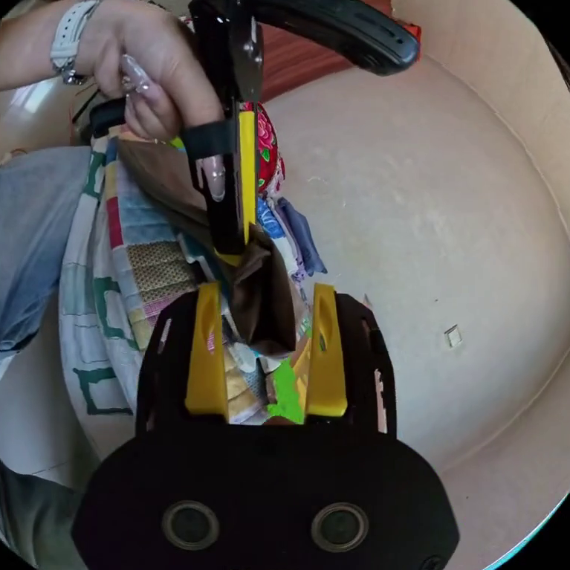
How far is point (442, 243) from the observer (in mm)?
1017

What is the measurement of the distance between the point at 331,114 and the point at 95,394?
174.3 cm

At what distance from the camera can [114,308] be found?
7.14 inches

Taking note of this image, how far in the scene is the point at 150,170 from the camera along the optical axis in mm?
223

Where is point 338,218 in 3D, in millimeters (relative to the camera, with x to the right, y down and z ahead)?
(305, -371, 1132)

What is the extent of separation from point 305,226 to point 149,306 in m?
0.948

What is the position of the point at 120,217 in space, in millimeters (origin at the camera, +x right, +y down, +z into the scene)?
(-202, -85, 201)

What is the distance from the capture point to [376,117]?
3.550ft

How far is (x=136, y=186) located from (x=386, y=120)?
1572 millimetres

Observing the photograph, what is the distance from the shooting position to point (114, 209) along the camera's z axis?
7.81 inches

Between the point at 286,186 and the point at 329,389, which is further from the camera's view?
the point at 286,186

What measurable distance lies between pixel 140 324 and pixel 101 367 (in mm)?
156

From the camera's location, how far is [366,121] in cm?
109.7

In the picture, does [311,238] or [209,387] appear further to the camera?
[311,238]

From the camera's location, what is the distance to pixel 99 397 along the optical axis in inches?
8.41

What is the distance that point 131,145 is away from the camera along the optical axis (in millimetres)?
214

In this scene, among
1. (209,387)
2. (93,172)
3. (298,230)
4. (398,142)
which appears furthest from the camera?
(398,142)

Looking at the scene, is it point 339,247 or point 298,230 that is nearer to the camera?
point 298,230

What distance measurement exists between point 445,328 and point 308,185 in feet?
3.822

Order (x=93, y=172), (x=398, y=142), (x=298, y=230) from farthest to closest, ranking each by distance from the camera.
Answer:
(x=398, y=142) → (x=298, y=230) → (x=93, y=172)

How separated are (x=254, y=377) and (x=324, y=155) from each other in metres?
1.324

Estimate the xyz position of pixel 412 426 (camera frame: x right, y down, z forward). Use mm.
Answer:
(841, 903, 1031)

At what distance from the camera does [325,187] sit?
1.146 m
